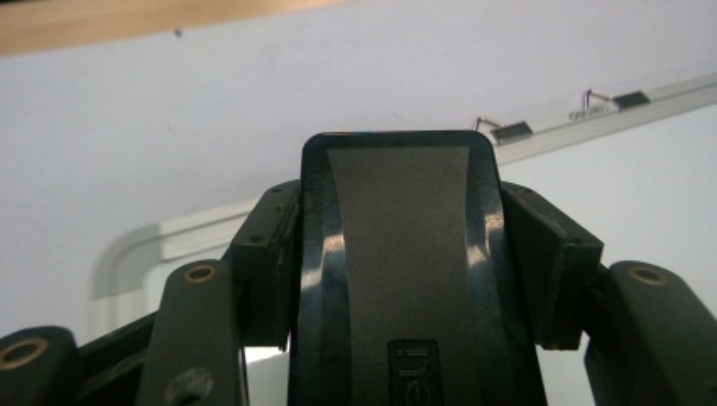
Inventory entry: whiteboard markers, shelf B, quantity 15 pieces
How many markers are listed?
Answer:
The entry lists 15 pieces.
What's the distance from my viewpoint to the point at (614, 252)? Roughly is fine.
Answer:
around 149 mm
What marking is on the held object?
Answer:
It has raised lettering inside a small rounded rectangle.
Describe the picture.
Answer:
A black gripper holds a dark block with glossy edges above a white board with a pale frame and metal hooks.
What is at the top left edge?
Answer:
A light wooden strip
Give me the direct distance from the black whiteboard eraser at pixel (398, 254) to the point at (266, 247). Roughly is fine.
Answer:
around 27 mm
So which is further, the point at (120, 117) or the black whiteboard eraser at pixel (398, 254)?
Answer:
the point at (120, 117)
